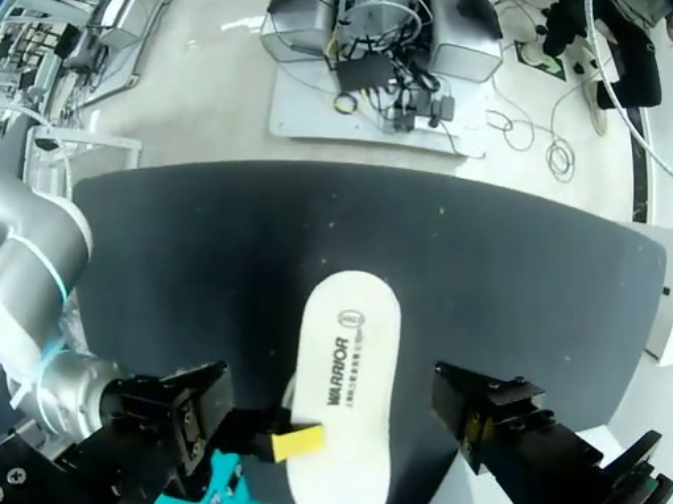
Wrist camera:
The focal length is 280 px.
Input: Find the depth of the surface at x=152, y=77. Round it. Reply in plain English.
Output: It's roughly 1.05 m from the lens.
Input: I'd like the distance from the camera to the surface at x=515, y=322. Round it. Reply in plain English.
Output: It's about 0.30 m away.
Input: The surface at x=206, y=432 or the surface at x=519, y=206: which one is nearer the camera? Reply in plain English.
Output: The surface at x=206, y=432 is nearer.
Input: Tell me the distance from the camera to the surface at x=354, y=143. Round it. Reply in plain English.
Output: 1.00 m.
Input: Quick check: how far is the surface at x=289, y=433 from the surface at x=515, y=322? Round it. Reply in plain English.
Output: That's roughly 0.30 m.
